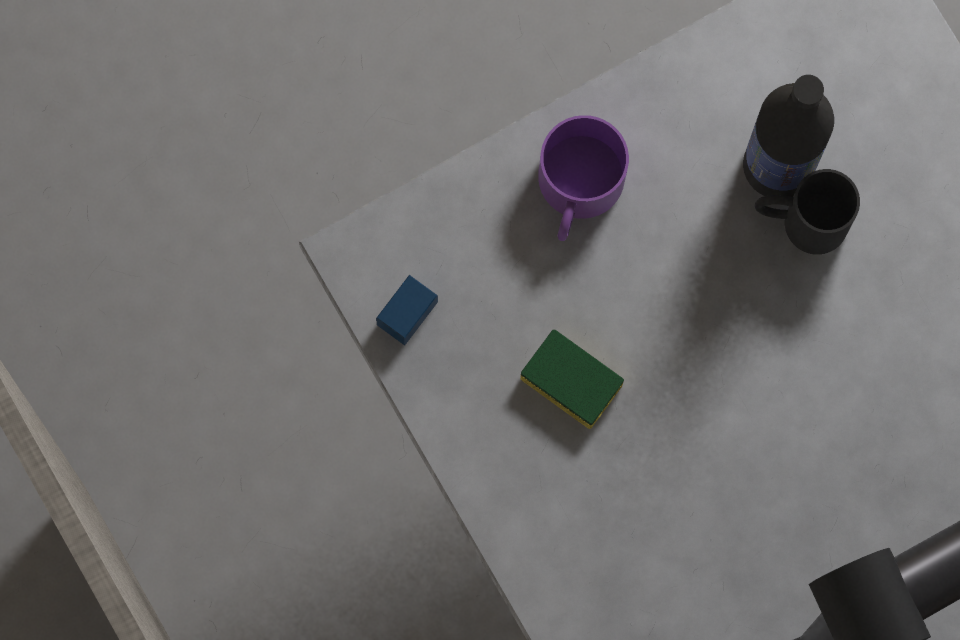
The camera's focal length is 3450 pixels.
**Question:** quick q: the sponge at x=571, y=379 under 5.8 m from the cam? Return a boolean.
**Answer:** True

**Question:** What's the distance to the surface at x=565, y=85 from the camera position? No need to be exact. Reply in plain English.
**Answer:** 4.4 m from the camera.

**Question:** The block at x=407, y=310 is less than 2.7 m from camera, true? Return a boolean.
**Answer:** False

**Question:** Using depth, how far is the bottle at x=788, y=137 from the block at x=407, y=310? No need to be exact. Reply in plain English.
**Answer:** Close to 0.4 m.

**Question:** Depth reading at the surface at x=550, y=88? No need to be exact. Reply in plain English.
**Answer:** It's about 4.4 m away.

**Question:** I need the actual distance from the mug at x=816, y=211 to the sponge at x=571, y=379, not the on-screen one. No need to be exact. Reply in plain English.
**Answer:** Around 0.3 m, point to point.

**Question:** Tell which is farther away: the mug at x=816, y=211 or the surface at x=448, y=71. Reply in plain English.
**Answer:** The surface at x=448, y=71 is farther.

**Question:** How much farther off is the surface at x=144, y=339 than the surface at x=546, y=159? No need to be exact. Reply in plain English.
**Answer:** I'd say 0.7 m.

